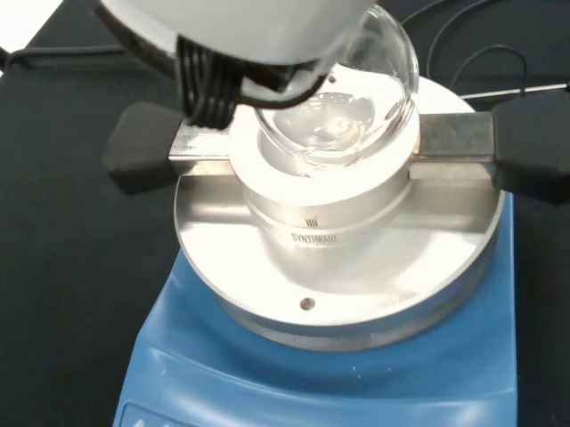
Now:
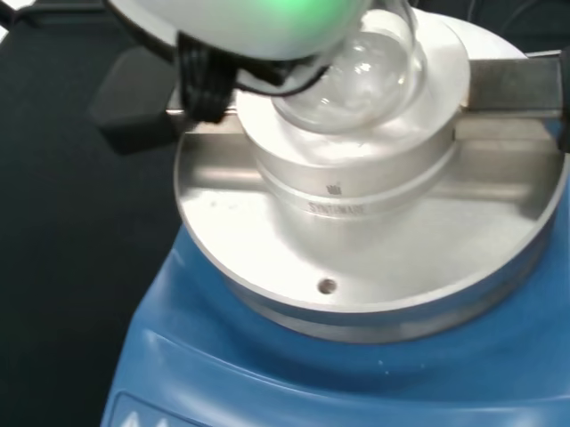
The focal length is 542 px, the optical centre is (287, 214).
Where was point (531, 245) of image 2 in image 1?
[473, 265]
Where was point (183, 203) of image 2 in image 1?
[182, 234]
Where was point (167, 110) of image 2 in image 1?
[169, 157]
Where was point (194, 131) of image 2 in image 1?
[190, 173]
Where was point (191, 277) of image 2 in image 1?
[187, 300]
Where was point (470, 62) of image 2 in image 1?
[420, 116]
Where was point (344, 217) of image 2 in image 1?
[320, 245]
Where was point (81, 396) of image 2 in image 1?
[85, 411]
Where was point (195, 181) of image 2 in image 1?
[192, 215]
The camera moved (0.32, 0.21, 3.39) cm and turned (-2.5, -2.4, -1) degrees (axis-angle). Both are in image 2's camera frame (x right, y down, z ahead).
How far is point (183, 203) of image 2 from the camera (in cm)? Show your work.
Match in image 1: (182, 234)
Lens distortion: small
Corrected for the turn = (182, 234) rotated by (2.5, 2.4, 1) degrees = (205, 209)
Parallax in x = 205 - 183 = 22 px
Pixels from centre = 205 - 287 = -82 px
Depth = (focal length * move right - pixels from centre * move ahead) / parallax = (542 * 0.32 - (-82) * 3.39) / 22 = (173.44 - (-277.98)) / 22 = 451.42 / 22 = 20.5 cm
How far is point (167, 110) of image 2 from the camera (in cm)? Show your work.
Match in image 1: (169, 157)
Lens distortion: small
Corrected for the turn = (169, 157) rotated by (2.5, 2.4, 1) degrees = (193, 132)
Parallax in x = 193 - 167 = 26 px
Pixels from centre = 193 - 287 = -94 px
Depth = (focal length * move right - pixels from centre * move ahead) / parallax = (542 * 0.32 - (-94) * 3.39) / 26 = (173.44 - (-318.66)) / 26 = 492.1 / 26 = 18.9 cm
